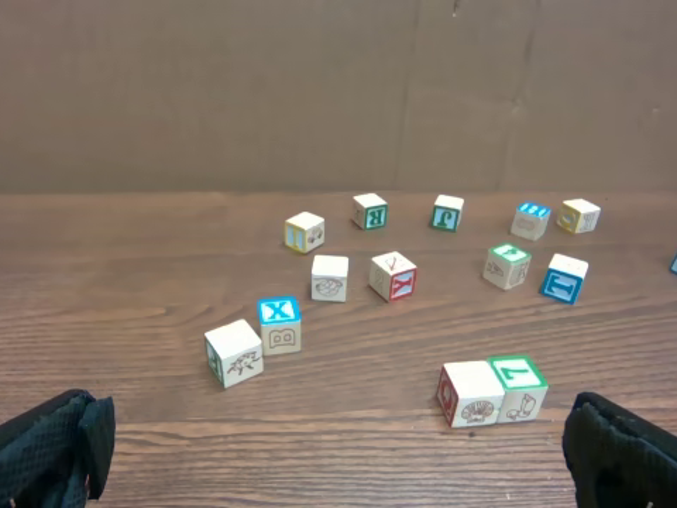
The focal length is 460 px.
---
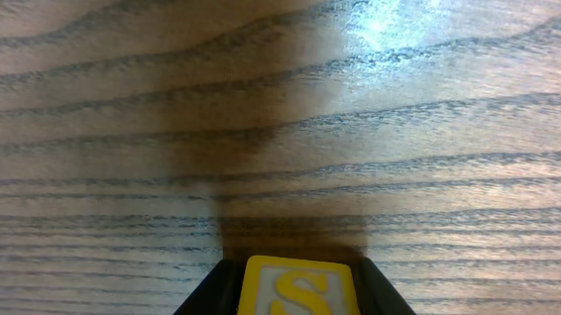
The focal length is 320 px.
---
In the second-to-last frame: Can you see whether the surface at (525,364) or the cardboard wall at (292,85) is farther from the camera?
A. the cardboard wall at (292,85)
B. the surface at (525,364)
A
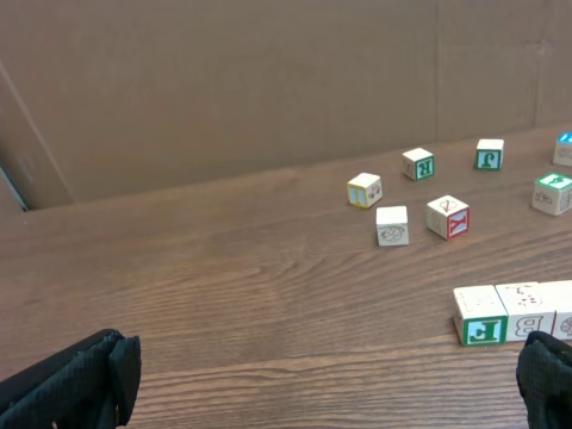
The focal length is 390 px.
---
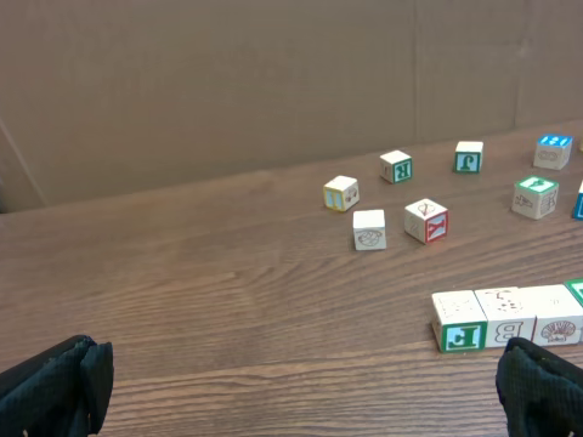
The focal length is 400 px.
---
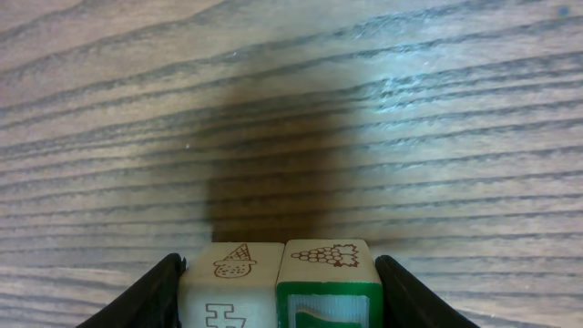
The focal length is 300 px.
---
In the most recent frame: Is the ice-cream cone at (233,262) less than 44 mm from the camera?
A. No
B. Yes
A
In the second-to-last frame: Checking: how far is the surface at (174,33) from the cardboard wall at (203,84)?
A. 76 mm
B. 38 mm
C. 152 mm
A
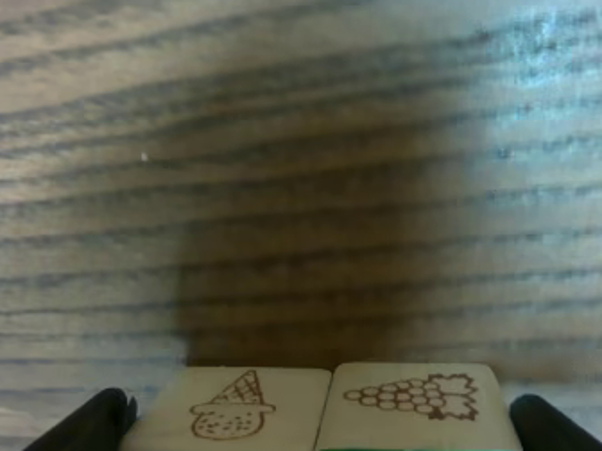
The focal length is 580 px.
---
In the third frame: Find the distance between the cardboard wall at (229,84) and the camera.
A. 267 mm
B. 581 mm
B
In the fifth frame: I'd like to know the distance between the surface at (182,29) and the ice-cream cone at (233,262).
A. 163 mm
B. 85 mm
B
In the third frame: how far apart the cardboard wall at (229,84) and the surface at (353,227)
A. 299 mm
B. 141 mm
A
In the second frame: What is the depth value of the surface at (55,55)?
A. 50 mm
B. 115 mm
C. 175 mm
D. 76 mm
D
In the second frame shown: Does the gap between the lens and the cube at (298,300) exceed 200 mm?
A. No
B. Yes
A
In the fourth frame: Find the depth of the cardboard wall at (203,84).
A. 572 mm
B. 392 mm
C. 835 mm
A
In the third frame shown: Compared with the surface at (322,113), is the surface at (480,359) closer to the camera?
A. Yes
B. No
A
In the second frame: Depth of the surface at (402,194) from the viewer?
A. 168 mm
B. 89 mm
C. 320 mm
B
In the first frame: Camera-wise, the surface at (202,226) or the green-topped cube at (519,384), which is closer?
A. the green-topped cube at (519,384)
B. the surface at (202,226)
A
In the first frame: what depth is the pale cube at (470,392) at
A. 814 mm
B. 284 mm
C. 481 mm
B
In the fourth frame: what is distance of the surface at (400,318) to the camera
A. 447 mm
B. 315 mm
B
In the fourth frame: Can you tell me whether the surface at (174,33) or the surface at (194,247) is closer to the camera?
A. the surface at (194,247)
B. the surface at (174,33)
A
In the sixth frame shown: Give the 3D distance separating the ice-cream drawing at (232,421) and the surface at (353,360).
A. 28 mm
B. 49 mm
A
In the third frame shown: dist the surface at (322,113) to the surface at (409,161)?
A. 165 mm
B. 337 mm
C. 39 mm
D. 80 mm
A
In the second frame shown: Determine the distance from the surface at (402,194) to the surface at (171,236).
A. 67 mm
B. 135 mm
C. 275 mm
A
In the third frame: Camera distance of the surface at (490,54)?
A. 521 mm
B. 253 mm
A
